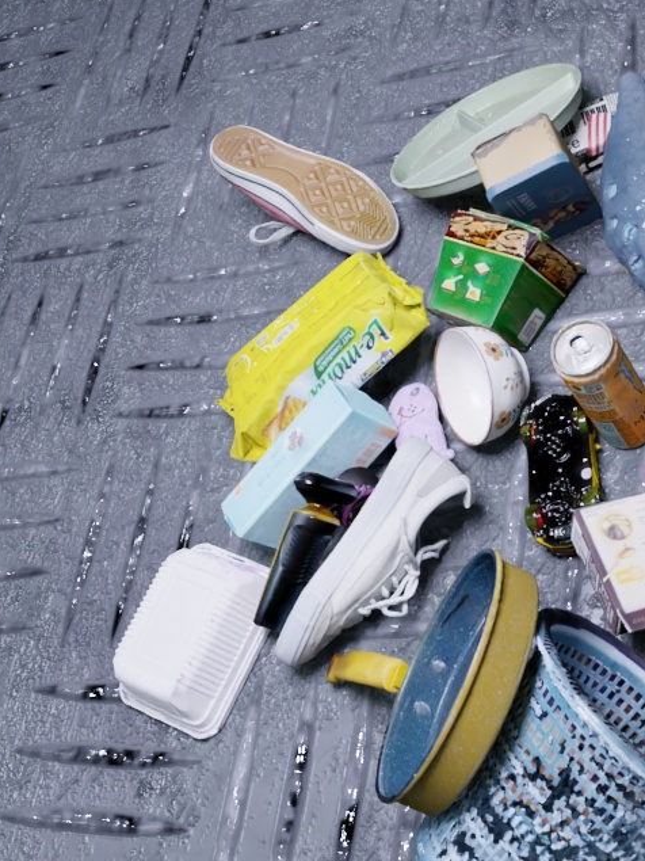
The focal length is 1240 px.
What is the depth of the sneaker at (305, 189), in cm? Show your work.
Edge pixels: (209, 146), (399, 234)
Physical size across the view ~ 23.6 cm
Size in pixels = sqrt((399 - 209)**2 + (234 - 146)**2) = 209 px
Distance from the camera = focal length * physical size / size in pixels = 1240 * 23.6 / 209 = 140.0 cm
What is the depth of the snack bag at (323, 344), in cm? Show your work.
Edge pixels: (230, 452), (422, 291)
Physical size across the view ~ 25.5 cm
Size in pixels = sqrt((422 - 230)**2 + (452 - 291)**2) = 251 px
Distance from the camera = focal length * physical size / size in pixels = 1240 * 25.5 / 251 = 126.0 cm
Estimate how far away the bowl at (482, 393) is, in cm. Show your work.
Edge pixels: (477, 325), (477, 446)
Physical size across the view ~ 11.5 cm
Size in pixels = 446 - 325 = 121 px
Distance from the camera = focal length * physical size / size in pixels = 1240 * 11.5 / 121 = 117.9 cm
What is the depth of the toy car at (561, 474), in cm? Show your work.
Edge pixels: (558, 394), (567, 555)
Physical size across the view ~ 14.7 cm
Size in pixels = sqrt((567 - 558)**2 + (555 - 394)**2) = 161 px
Distance from the camera = focal length * physical size / size in pixels = 1240 * 14.7 / 161 = 113.2 cm
